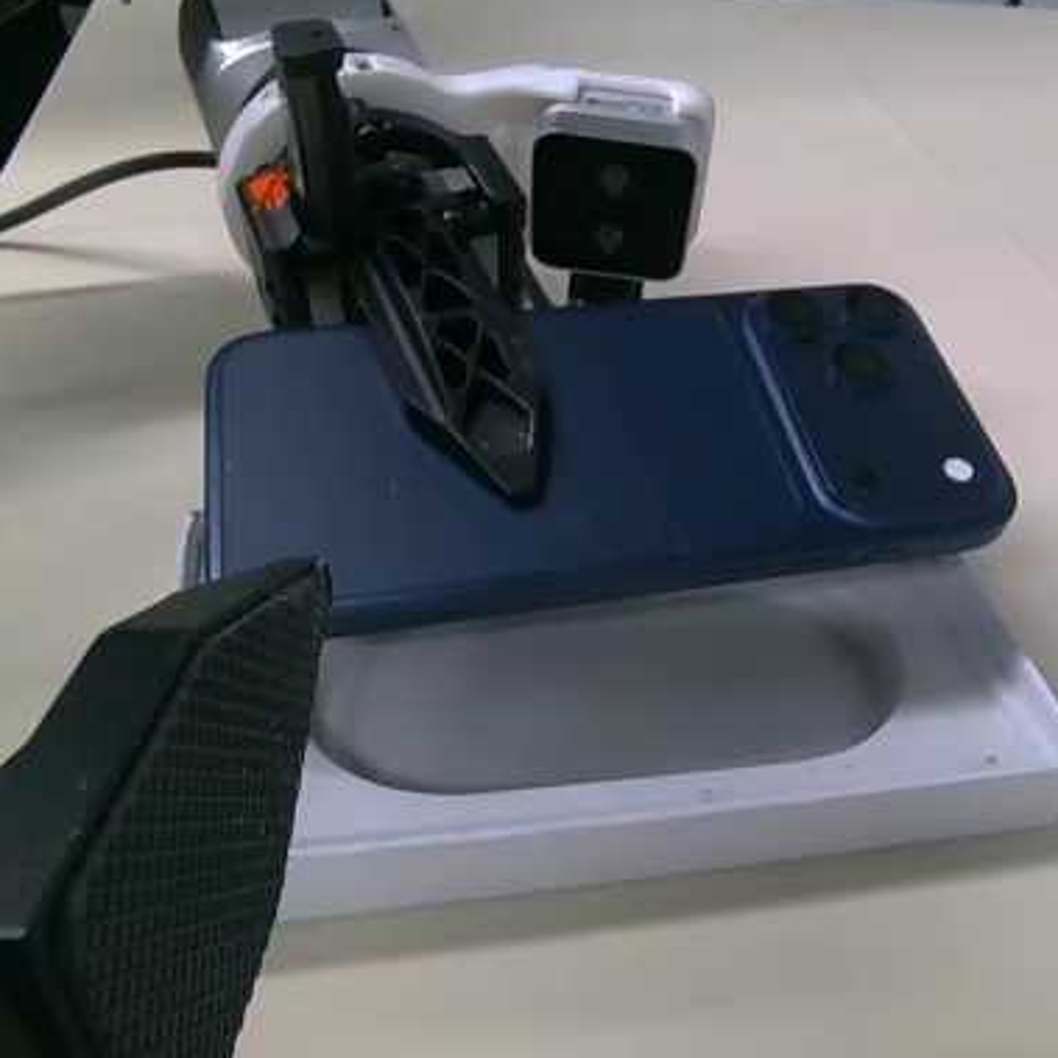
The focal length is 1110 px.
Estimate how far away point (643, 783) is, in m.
0.202
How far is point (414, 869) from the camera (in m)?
0.197
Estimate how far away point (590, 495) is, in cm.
19.7
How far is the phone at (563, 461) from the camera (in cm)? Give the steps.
True size ~ 14.7 cm
Endpoints: (206, 491), (980, 427)
Apparent size = sqrt((980 - 206)**2 + (491 - 427)**2) = 777 px
Distance from the camera = focal length * true size / apparent size = 1110 * 14.7 / 777 = 21.0 cm
